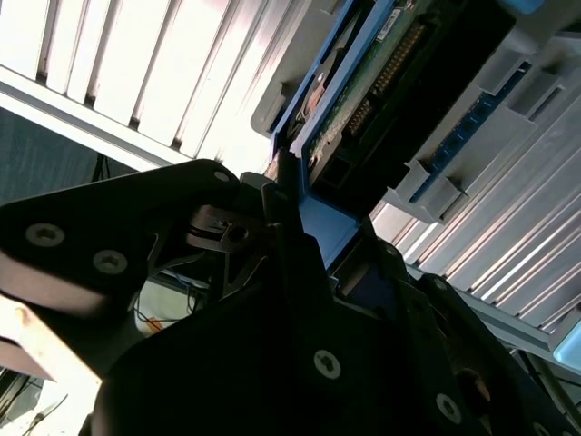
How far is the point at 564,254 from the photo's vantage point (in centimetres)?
38.8

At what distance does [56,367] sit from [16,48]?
32.4 centimetres

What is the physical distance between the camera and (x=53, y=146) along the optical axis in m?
1.207

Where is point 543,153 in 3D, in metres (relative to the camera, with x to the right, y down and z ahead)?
(0.234, -0.058, 0.327)

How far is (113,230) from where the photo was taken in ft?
0.252

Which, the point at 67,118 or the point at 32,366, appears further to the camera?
the point at 67,118

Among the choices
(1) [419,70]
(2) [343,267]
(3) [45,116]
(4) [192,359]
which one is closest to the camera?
(4) [192,359]

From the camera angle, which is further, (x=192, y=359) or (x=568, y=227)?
(x=568, y=227)

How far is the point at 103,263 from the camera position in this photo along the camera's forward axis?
0.069 metres

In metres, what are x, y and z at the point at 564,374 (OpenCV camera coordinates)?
(1.326, 0.766, 1.717)

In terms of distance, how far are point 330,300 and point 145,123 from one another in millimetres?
291

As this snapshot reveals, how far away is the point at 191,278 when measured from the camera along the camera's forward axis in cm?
118.9

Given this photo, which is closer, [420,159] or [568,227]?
[420,159]

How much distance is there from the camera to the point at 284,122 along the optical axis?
0.802 ft

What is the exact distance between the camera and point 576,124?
31.3 centimetres

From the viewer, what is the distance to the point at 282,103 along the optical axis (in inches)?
11.58

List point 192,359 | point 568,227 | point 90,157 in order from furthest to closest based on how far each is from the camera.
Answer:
point 90,157 → point 568,227 → point 192,359

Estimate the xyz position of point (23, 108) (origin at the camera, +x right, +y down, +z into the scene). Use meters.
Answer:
(-0.232, -0.093, 0.309)

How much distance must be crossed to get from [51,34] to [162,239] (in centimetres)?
28.3

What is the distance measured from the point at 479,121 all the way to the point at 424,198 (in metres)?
0.085

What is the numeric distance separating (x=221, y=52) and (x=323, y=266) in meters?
0.252

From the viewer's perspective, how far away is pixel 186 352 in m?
0.062

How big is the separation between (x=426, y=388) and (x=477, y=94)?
29.0 cm
